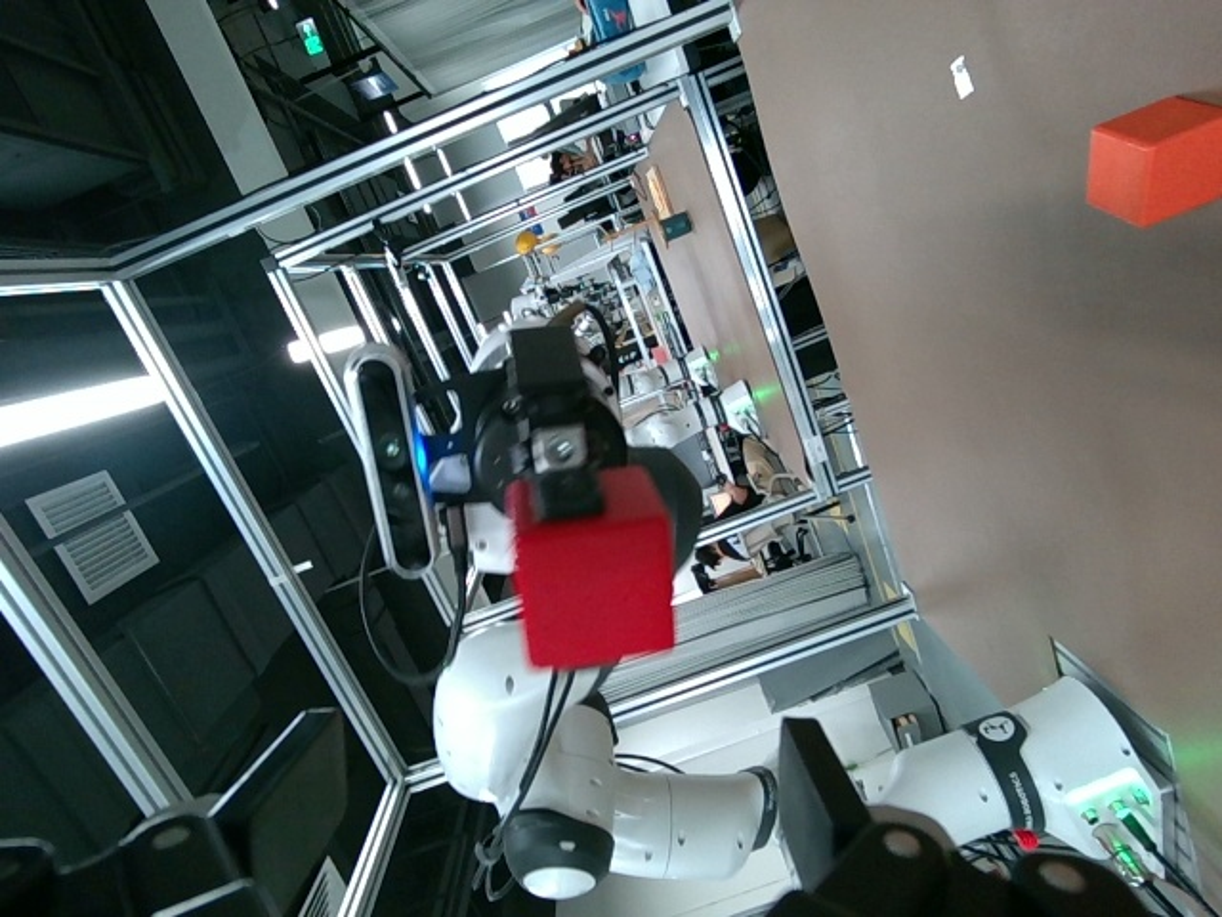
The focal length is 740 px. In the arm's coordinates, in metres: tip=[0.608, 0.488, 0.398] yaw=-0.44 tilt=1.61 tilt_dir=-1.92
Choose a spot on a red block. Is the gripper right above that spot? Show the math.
Red block: at (1156, 157)
Spot straight below the gripper: right of the image
Error right in the image: about -0.043 m
Error up in the image: about -0.273 m
Image right, in the arm's axes = (cos(yaw), sin(yaw)) = (cos(-0.44), sin(-0.44)) = (0.905, -0.426)
Image up, in the arm's axes = (-sin(yaw), cos(yaw)) = (0.426, 0.905)
Move = error right * image right + error up * image up = -0.043 * (0.905, -0.426) + (-0.273) * (0.426, 0.905) = (-0.155, -0.229) m
Target = tip + move = (0.608, 0.488) + (-0.155, -0.229) = (0.453, 0.259) m
Length of the move = sqrt((-0.155)^2 + (-0.229)^2) = 0.277 m
Lined up (within 0.02 m)? 0.277 >= 0.02, so no
